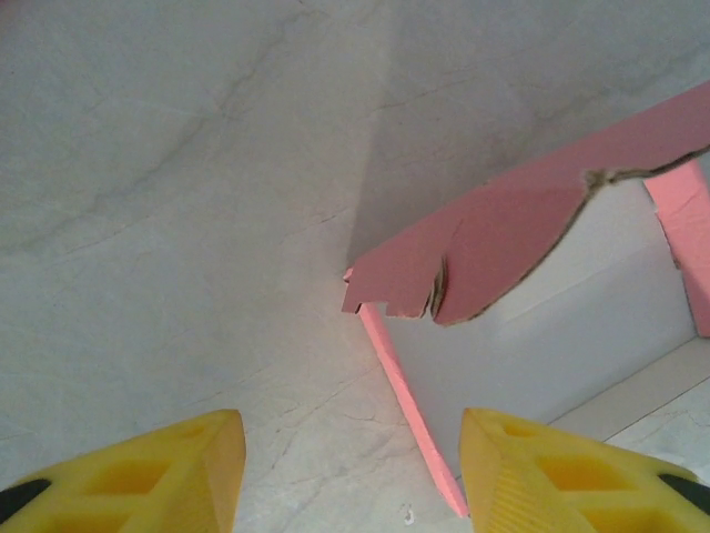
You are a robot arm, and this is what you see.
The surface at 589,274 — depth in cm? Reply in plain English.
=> 25.8 cm from the camera.
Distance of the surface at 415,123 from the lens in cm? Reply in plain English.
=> The surface at 415,123 sits about 23.3 cm away.
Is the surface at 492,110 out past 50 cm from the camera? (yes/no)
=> No
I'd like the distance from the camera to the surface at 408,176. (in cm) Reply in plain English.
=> The depth is 23.3 cm.
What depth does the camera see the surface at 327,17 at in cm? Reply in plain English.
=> Roughly 22.2 cm.
